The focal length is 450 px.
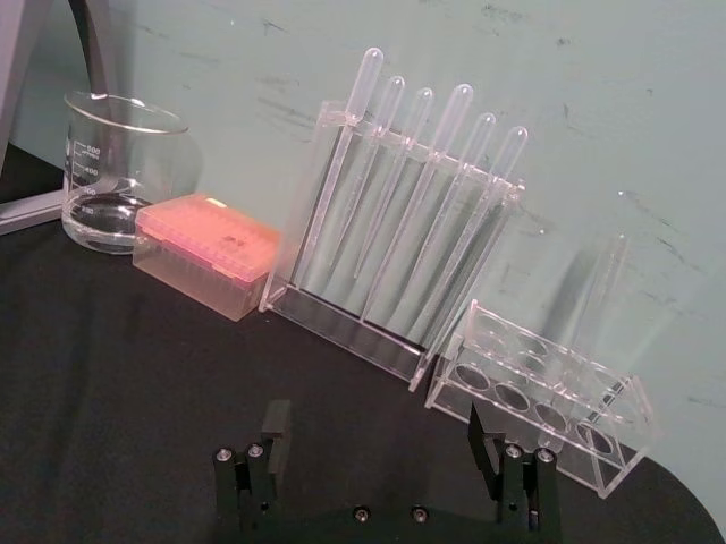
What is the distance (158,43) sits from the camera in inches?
16.12

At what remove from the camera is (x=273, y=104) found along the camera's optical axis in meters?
0.396

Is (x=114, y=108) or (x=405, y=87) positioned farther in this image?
(x=114, y=108)

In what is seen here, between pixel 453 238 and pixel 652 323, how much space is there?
0.177 meters

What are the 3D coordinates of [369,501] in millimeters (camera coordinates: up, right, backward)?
(-137, 5, -266)

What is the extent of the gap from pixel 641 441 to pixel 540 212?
8.68 inches

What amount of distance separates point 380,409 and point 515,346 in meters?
0.145

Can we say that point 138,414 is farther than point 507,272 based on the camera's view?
No

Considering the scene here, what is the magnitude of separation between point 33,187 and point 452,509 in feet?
1.549

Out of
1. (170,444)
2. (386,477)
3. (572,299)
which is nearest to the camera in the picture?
(170,444)

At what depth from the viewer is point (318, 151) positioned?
15.18 inches

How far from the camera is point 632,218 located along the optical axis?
1.119 ft

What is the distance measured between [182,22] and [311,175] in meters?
0.180

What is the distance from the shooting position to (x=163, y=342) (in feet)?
1.052

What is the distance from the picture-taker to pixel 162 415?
268mm

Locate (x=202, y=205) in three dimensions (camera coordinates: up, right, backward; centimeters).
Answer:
(6.2, -14.6, -41.2)

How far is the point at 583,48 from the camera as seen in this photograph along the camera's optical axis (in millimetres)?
312

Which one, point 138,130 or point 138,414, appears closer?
point 138,414

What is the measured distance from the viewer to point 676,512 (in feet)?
1.158

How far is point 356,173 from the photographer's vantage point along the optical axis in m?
0.387

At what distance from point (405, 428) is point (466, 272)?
14.5 centimetres

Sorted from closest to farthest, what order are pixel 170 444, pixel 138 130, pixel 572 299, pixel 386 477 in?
pixel 170 444 < pixel 386 477 < pixel 138 130 < pixel 572 299

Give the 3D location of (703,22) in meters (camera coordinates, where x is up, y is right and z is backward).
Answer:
(0.163, 0.223, -0.288)
